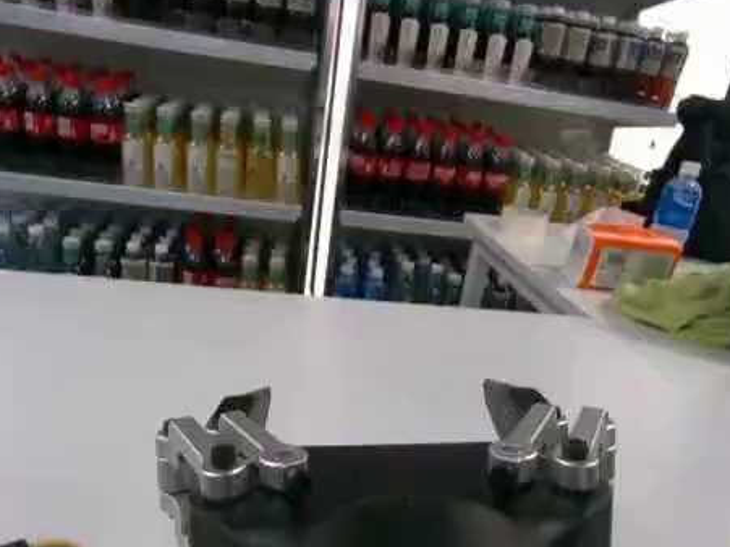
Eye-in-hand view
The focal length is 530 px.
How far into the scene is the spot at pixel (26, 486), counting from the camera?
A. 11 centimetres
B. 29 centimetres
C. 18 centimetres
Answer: B.
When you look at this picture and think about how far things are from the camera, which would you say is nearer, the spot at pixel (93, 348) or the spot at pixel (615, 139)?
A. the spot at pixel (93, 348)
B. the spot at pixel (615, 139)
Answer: A.
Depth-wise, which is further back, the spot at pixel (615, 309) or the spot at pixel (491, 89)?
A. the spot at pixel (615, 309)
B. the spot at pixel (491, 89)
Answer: B.
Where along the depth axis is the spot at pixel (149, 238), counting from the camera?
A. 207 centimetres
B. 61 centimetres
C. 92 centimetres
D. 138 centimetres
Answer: D.
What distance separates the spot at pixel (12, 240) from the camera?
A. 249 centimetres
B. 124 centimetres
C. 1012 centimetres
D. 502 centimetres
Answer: B.
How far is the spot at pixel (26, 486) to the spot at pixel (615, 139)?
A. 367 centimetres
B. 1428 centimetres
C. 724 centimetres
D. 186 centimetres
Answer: D.
